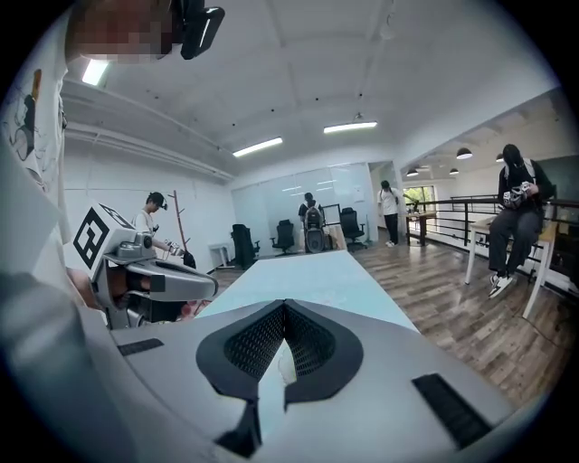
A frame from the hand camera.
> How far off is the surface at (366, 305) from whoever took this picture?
1.4 ft
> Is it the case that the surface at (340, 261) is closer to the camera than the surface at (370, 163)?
Yes
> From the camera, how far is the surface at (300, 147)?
11.6 ft
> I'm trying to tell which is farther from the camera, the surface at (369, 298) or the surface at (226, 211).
The surface at (226, 211)
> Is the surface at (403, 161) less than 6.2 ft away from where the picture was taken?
No
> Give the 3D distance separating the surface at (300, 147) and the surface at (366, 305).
13.4 ft
